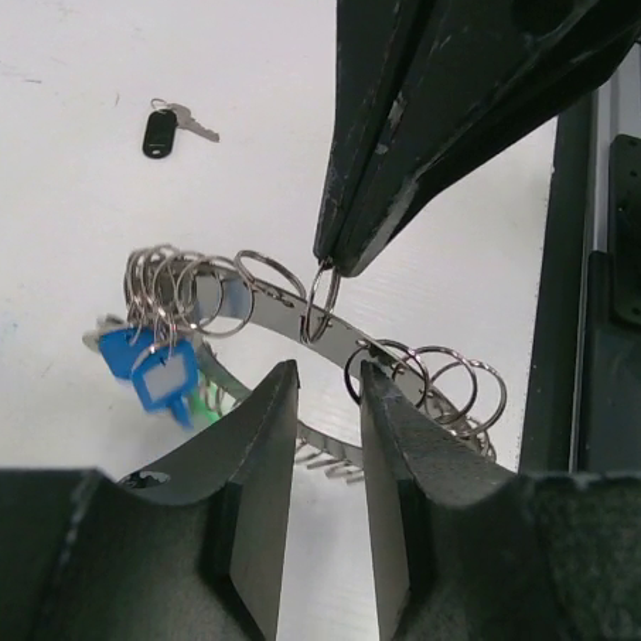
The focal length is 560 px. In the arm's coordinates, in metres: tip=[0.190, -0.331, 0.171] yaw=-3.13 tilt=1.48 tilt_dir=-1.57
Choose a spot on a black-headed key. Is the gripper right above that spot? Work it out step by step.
Black-headed key: pixel (160, 132)
Going straight down, the gripper lands at: (293, 519)
Error right in the image ≈ -0.111 m
Error up in the image ≈ 0.270 m
Image right, in the arm's axes = (cos(yaw), sin(yaw)) = (cos(-3.13), sin(-3.13)) = (-1.000, -0.012)
Image up, in the arm's axes = (-sin(yaw), cos(yaw)) = (0.012, -1.000)
Move = error right × image right + error up × image up = -0.111 × (-1.000, -0.012) + 0.270 × (0.012, -1.000) = (0.114, -0.269) m
New position = tip + move = (0.190, -0.331) + (0.114, -0.269) = (0.304, -0.600) m
Length of the move = √(0.114² + (-0.269)²) = 0.292 m
Lined up (within 0.02 m)? 0.292 ≥ 0.02, so no
